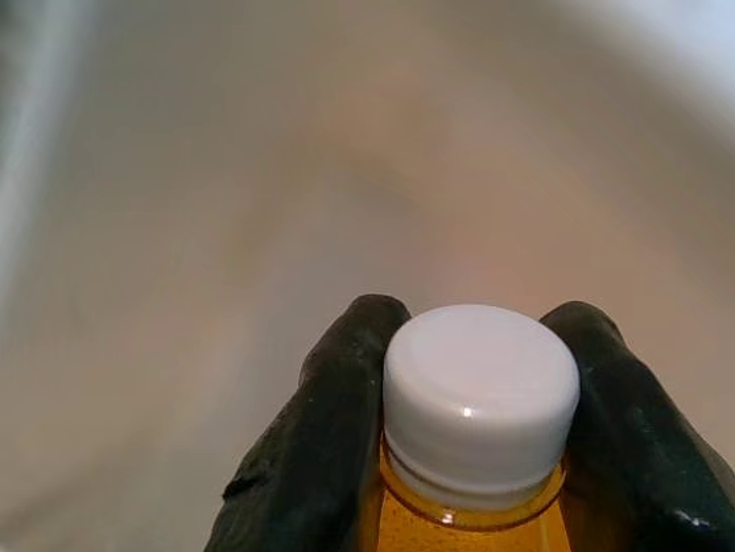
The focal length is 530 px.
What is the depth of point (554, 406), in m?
0.067
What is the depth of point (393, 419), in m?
0.070
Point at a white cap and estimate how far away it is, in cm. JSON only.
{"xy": [482, 390], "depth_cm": 6.7}
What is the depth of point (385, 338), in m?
0.081
